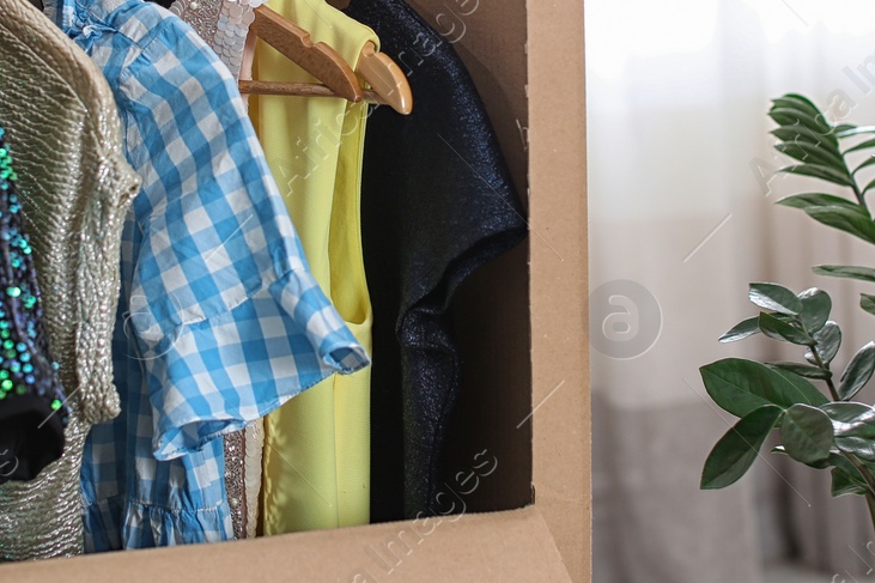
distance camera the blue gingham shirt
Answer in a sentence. The depth of the blue gingham shirt is 181 cm.
